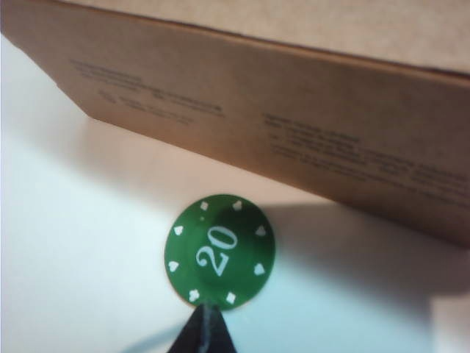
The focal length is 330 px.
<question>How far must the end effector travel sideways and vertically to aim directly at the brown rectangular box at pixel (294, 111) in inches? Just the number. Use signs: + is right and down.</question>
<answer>[+1, -2]</answer>
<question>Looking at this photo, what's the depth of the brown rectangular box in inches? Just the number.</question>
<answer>3</answer>
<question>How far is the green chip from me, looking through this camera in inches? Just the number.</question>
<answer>4</answer>
